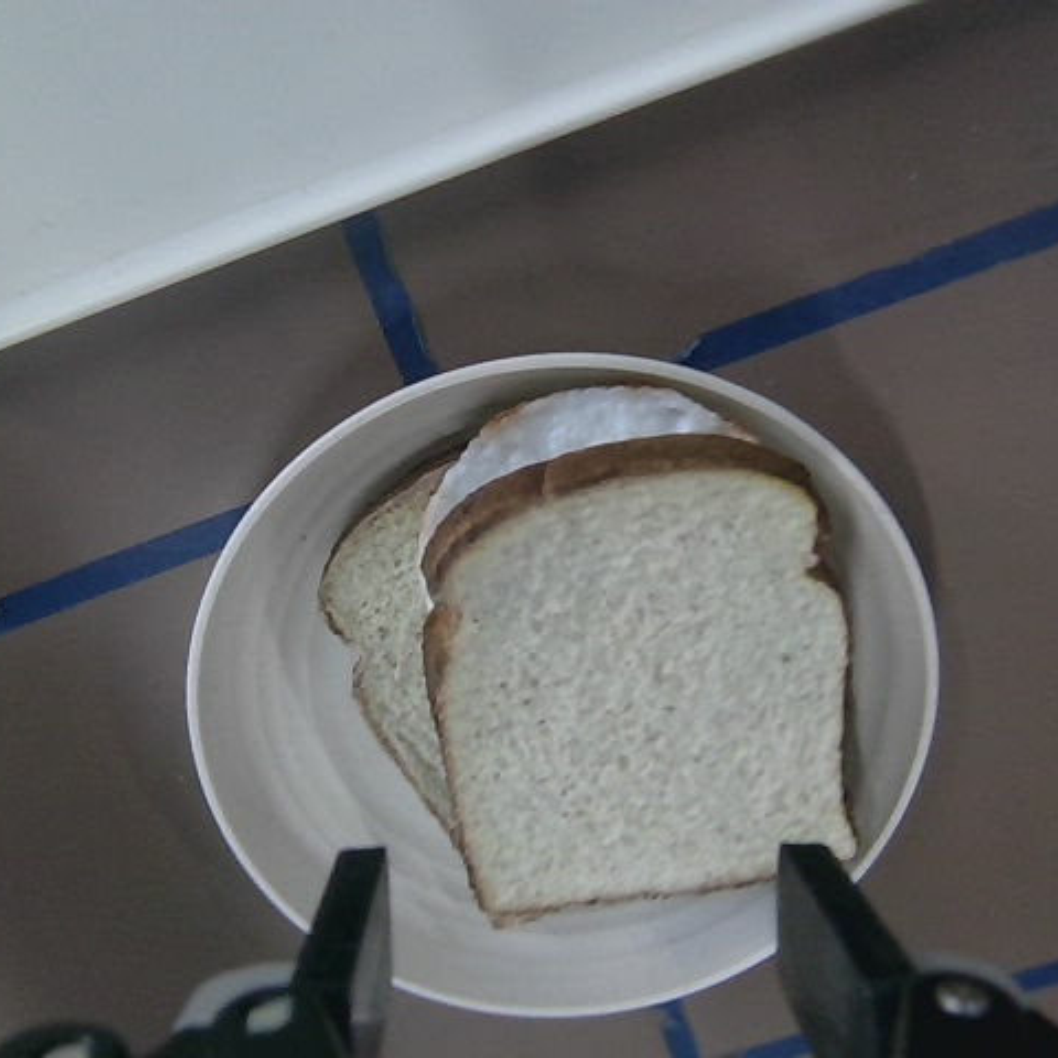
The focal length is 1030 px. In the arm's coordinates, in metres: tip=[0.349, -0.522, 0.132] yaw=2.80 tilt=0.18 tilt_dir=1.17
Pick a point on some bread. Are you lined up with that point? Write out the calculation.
Bread: pixel (635, 640)
Going straight down, the gripper lands at: (558, 661)
Error right in the image ≈ 0.018 m
Error up in the image ≈ 0.005 m
Image right, in the arm's axes = (cos(yaw), sin(yaw)) = (cos(2.80), sin(2.80)) = (-0.942, 0.335)
Image up, in the arm's axes = (-sin(yaw), cos(yaw)) = (-0.335, -0.942)
Move = error right × image right + error up × image up = 0.018 × (-0.942, 0.335) + 0.005 × (-0.335, -0.942) = (-0.019, 0.001) m
New position = tip + move = (0.349, -0.522) + (-0.019, 0.001) = (0.330, -0.521) m
Length of the move = √((-0.019)² + 0.001²) = 0.019 m
Lined up (within 0.02 m)? 0.019 < 0.02, so yes
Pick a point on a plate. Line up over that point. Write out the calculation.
Plate: pixel (303, 783)
Going straight down, the gripper lands at: (558, 661)
Error right in the image ≈ -0.072 m
Error up in the image ≈ -0.054 m
Image right, in the arm's axes = (cos(yaw), sin(yaw)) = (cos(2.80), sin(2.80)) = (-0.942, 0.335)
Image up, in the arm's axes = (-sin(yaw), cos(yaw)) = (-0.335, -0.942)
Move = error right × image right + error up × image up = -0.072 × (-0.942, 0.335) + (-0.054) × (-0.335, -0.942) = (0.086, 0.027) m
New position = tip + move = (0.349, -0.522) + (0.086, 0.027) = (0.435, -0.495) m
Length of the move = √(0.086² + 0.027²) = 0.090 m
Already lined up (within 0.02 m)? 0.090 ≥ 0.02, so no
